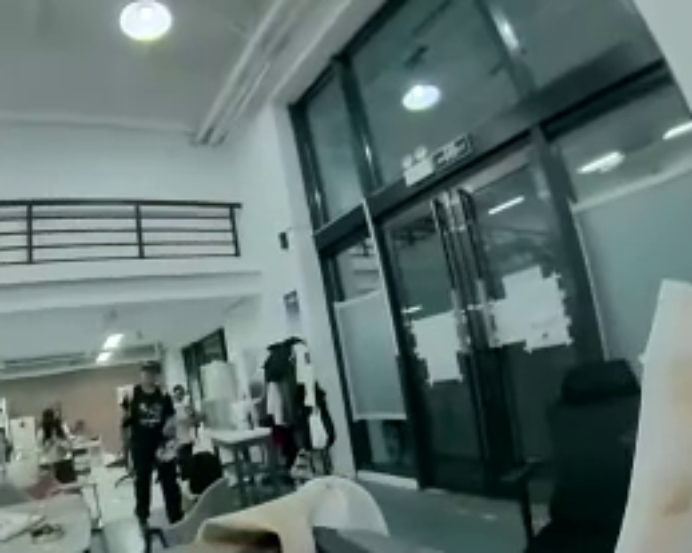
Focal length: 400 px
(1) Which of the two, pixel (324, 196) or pixel (639, 124), is further from the camera?
Solution: pixel (324, 196)
(2) Which of the two, pixel (455, 383) or pixel (605, 439), is further from the camera?
Solution: pixel (455, 383)
(3) What is the true 3D distance from pixel (370, 252) to pixel (605, 439)? Use m. Leave out the unit.
Solution: 2.76
